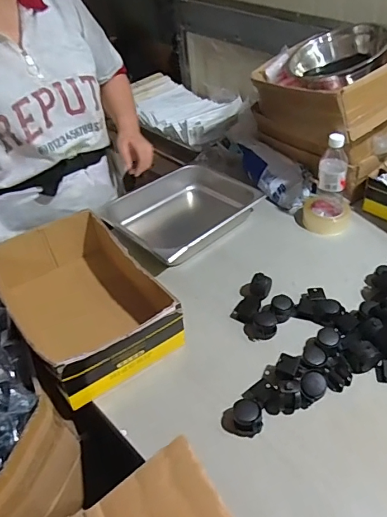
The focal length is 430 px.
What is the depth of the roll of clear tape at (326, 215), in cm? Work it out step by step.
Endpoints: (302, 215), (350, 215)
Actual span ~ 11.9 cm
Apparent span = 350 - 302 = 48 px
Depth = focal length * actual span / apparent span = 430 * 11.9 / 48 = 106.6 cm
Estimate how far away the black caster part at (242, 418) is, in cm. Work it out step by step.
Endpoints: (221, 418), (262, 418)
Actual span ~ 6.1 cm
Apparent span = 262 - 221 = 41 px
Depth = focal length * actual span / apparent span = 430 * 6.1 / 41 = 64.0 cm
